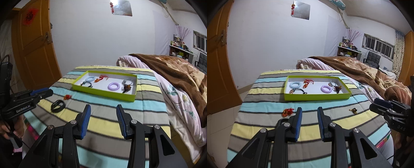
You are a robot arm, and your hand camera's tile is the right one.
pixel x=366, y=56 or pixel x=263, y=81 nearer to camera
(1) pixel x=263, y=81
(2) pixel x=366, y=56
=> 1
the tray @ x=316, y=97 or the orange charm @ x=287, y=112 nearer to camera
(1) the tray
(2) the orange charm
=> 2
pixel x=262, y=41 or pixel x=284, y=116 nearer to camera
(1) pixel x=284, y=116
(2) pixel x=262, y=41
=> 1
pixel x=359, y=31 or pixel x=319, y=143 nearer to camera
(1) pixel x=319, y=143
(2) pixel x=359, y=31
=> 1
How far is pixel x=363, y=130 from where the picture was taken?
(1) 19 cm
(2) 12 cm
(3) 31 cm
=> 1
What distance is there between the tray @ x=316, y=97 and the orange charm @ x=287, y=112?
(1) 8 cm
(2) 12 cm
(3) 5 cm
(4) 18 cm
=> 2
What's the distance between pixel x=284, y=116 and pixel x=262, y=41?
(1) 173 cm
(2) 121 cm
=> 2
